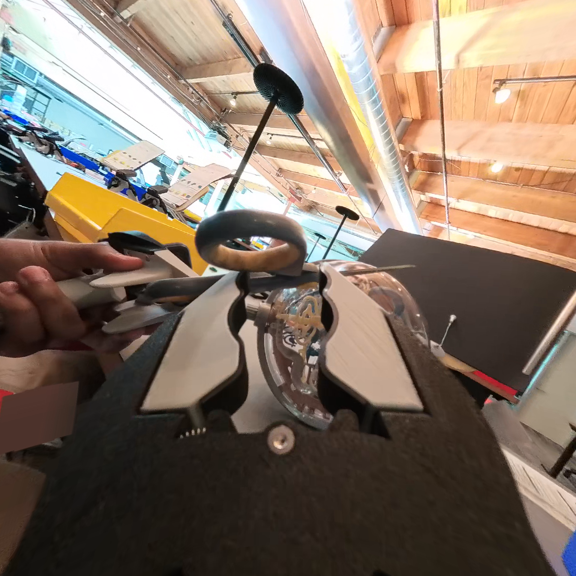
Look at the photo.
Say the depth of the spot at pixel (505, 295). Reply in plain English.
The spot at pixel (505, 295) appears at a camera distance of 20.3 inches.
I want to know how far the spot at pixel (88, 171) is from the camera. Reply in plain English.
The camera is separated from the spot at pixel (88, 171) by 83.5 inches.
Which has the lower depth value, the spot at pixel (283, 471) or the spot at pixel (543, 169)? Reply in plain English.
When the spot at pixel (283, 471) and the spot at pixel (543, 169) are compared by distance to the camera, the closer is the spot at pixel (283, 471).
